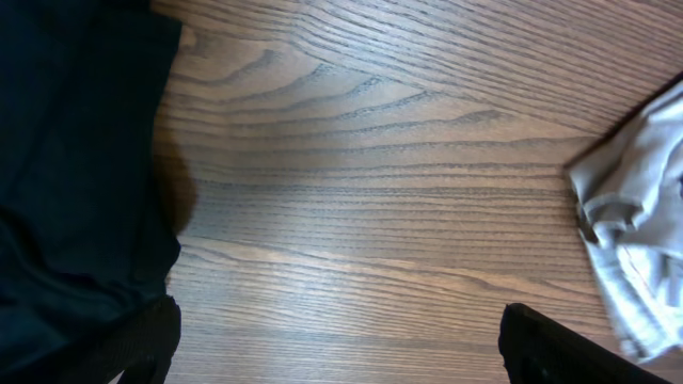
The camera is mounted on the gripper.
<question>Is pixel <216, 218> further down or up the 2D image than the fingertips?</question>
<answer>up</answer>
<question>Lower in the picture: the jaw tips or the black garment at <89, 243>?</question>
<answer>the jaw tips</answer>
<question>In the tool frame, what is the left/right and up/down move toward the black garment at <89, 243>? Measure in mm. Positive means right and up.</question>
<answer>(-130, -29)</answer>
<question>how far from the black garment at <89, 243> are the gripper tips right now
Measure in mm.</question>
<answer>154</answer>
